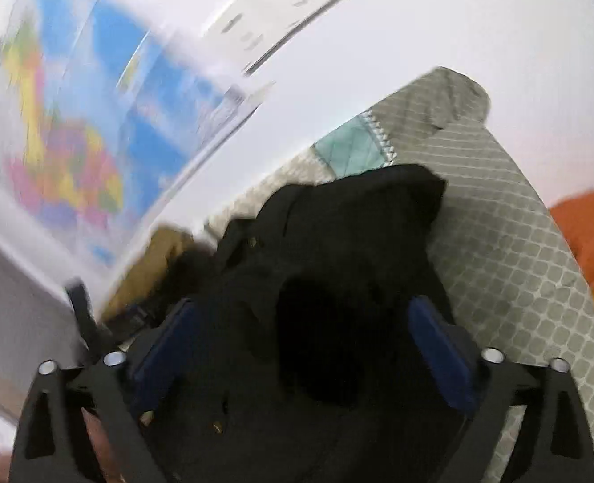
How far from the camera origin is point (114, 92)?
31.7 centimetres

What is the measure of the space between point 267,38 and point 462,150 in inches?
10.02

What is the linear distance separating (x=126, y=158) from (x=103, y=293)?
79.0 cm

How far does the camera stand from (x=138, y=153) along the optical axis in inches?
16.13

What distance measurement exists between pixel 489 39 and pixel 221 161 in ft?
1.412

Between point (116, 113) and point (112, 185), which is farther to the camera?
point (112, 185)

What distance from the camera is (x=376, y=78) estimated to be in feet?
0.934

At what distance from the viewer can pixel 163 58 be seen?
0.281 m

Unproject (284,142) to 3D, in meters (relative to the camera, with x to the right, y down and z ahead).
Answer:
(-0.019, -0.141, 0.377)

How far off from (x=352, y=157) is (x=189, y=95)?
247 millimetres

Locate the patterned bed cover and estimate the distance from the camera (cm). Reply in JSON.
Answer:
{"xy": [510, 258], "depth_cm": 15.1}

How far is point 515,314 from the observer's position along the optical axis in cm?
13.3

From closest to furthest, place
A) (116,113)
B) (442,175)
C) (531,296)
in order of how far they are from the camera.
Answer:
(531,296)
(442,175)
(116,113)

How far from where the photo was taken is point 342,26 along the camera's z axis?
0.240 m

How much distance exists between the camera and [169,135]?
0.379 meters

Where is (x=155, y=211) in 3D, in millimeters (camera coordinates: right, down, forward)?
(-299, -60, 522)

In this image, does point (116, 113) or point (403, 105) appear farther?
point (116, 113)

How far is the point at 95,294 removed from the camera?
3.123ft
